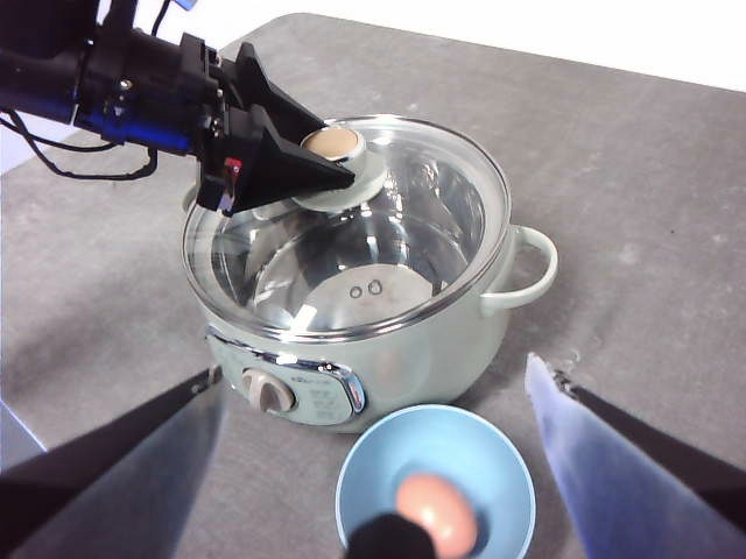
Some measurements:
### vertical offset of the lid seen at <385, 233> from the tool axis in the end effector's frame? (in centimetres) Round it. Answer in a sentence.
For the arm to point straight at the lid seen at <385, 233>, its up/down shift in the tool frame is 6cm down.

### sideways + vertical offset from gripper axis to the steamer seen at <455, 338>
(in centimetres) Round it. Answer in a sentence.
To line the gripper up with the steamer seen at <455, 338> in its own frame, it should move 5cm to the right and 9cm down.

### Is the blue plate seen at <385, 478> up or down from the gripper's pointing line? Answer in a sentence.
To aim directly at the blue plate seen at <385, 478>, the end effector must shift, in its own frame, down.

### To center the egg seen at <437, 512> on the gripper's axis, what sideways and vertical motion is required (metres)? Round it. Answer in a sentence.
Aligning the claw with the egg seen at <437, 512> in the end effector's frame takes 0.03m to the right and 0.18m down.

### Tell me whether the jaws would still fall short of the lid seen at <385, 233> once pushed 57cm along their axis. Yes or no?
no

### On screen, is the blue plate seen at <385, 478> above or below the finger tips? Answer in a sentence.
In the picture, the blue plate seen at <385, 478> is below the finger tips.

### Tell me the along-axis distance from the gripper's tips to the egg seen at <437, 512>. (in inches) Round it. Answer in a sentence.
Only counting the approach direction, the egg seen at <437, 512> is forward of the fingertip plane by 5in.

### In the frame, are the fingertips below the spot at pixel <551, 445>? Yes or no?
No.

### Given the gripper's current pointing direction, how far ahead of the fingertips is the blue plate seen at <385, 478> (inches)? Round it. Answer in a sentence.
In the pointing direction, the distance still to close between the jaws and the blue plate seen at <385, 478> is 7in.

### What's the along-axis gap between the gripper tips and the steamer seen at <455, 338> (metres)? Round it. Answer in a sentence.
The remaining forward travel before the fingers are even with the steamer seen at <455, 338> is 0.19m.

